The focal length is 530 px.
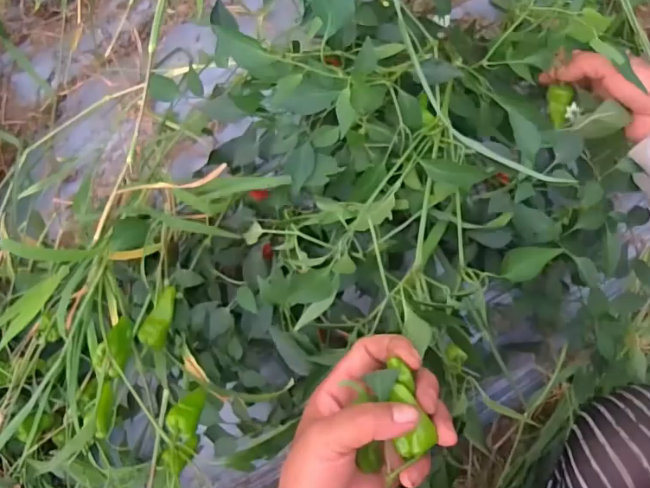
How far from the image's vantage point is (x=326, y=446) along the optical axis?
28.8 centimetres

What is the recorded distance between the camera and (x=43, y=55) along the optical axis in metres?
0.668

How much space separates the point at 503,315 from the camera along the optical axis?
53.3 centimetres

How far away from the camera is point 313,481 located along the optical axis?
294mm

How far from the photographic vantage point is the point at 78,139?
0.654 metres

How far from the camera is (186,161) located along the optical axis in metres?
0.625

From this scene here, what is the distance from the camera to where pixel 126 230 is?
0.460 metres

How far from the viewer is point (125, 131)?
63.6 cm
